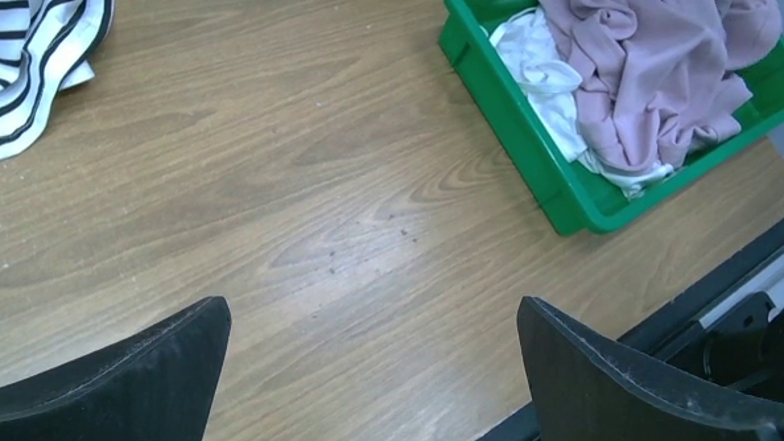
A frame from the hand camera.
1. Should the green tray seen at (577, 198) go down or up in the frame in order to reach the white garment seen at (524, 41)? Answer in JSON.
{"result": "up"}
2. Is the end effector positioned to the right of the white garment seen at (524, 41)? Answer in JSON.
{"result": false}
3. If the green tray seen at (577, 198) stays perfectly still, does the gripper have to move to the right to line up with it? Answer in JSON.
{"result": true}
